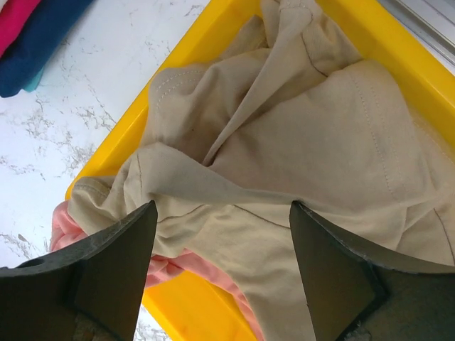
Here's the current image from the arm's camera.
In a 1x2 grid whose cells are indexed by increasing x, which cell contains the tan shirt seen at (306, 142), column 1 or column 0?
column 1
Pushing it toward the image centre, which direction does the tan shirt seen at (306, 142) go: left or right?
left
